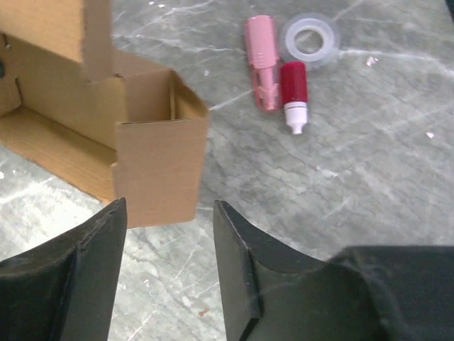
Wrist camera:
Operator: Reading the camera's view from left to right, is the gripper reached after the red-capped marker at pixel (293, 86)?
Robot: No.
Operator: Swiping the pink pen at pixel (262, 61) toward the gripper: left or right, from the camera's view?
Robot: Left.
